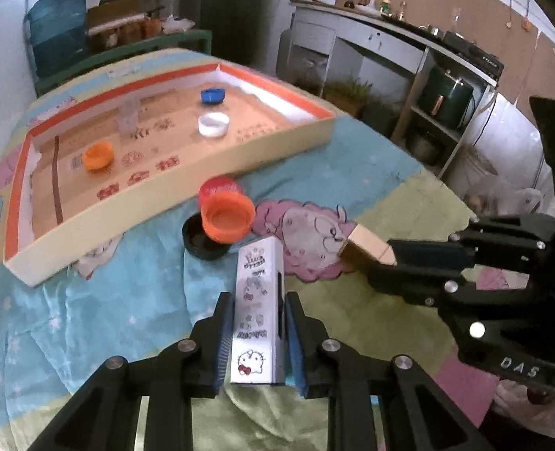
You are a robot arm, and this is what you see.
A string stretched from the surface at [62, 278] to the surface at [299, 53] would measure 167.4 cm.
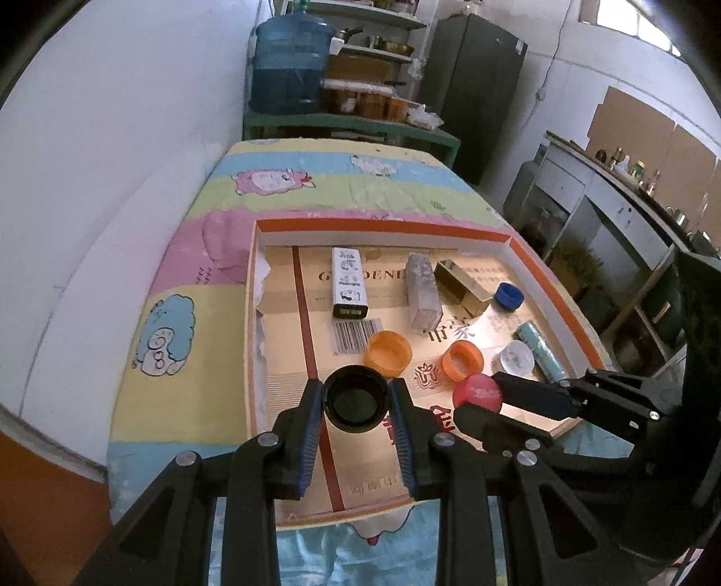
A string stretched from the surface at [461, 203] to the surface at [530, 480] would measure 45.4 cm.
